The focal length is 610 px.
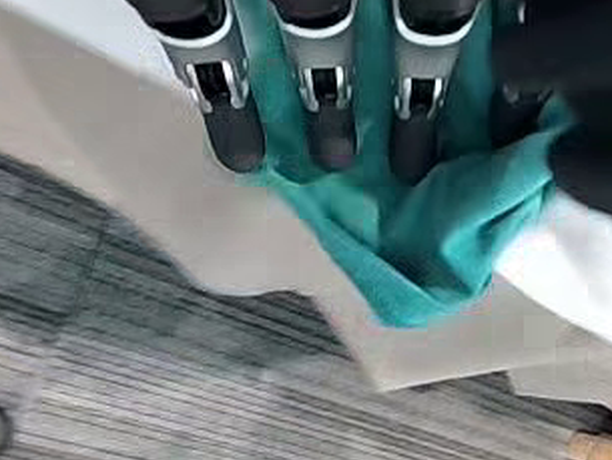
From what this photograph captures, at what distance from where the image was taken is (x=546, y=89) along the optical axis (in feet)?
0.203

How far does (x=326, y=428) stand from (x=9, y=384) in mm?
377

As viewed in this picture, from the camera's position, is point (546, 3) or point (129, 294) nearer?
point (546, 3)

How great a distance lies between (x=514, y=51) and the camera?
0.062 metres

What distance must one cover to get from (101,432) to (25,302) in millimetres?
169

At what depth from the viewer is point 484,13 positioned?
14.3cm

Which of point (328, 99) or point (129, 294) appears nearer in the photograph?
point (328, 99)

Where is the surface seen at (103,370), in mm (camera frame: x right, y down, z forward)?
(-227, 159, 700)

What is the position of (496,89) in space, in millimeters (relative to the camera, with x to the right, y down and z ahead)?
(47, -35, 147)

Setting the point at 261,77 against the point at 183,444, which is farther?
the point at 183,444

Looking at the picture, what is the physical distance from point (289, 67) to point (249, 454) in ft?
2.277

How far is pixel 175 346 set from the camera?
0.729m

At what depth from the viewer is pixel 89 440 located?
697 millimetres

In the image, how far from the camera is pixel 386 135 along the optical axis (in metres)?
0.162

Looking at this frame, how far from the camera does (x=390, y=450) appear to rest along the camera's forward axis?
82.7 centimetres

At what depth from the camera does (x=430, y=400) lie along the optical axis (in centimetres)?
84.7

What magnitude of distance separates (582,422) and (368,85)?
0.946 m
